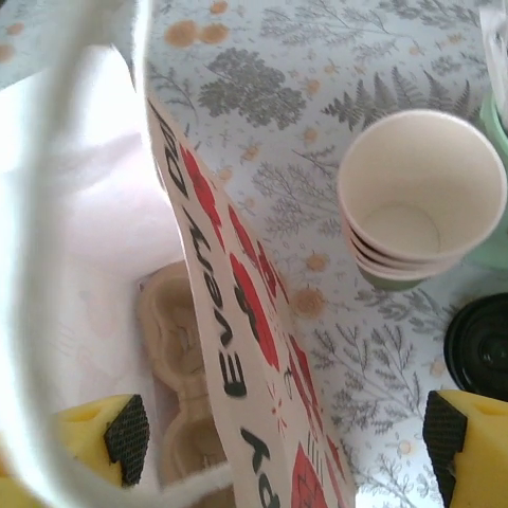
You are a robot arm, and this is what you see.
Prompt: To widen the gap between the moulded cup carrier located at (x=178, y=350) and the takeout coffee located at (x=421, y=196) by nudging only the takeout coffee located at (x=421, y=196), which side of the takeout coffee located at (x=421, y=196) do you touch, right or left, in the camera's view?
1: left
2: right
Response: 1: left

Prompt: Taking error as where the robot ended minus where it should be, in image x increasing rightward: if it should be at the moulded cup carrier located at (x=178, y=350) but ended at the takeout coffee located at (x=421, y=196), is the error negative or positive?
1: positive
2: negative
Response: 1: positive

